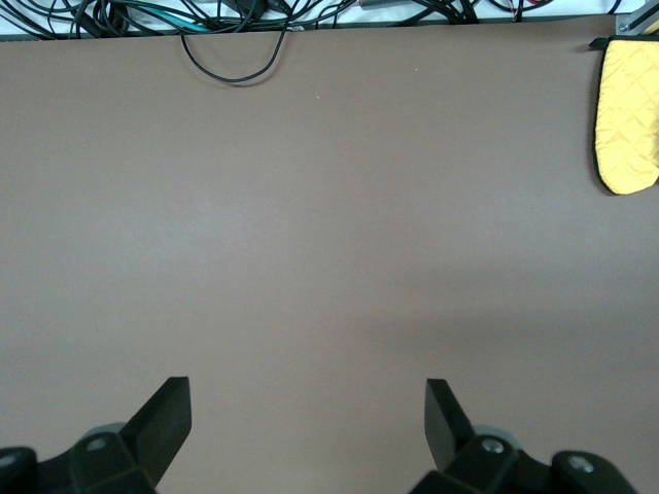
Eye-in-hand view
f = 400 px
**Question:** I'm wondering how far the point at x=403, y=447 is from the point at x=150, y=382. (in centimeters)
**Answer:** I get 39.5 centimeters.

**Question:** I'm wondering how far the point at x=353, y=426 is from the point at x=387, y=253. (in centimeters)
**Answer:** I get 26.7 centimeters.

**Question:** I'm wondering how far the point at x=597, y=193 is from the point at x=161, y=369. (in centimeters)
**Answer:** I get 71.5 centimeters.

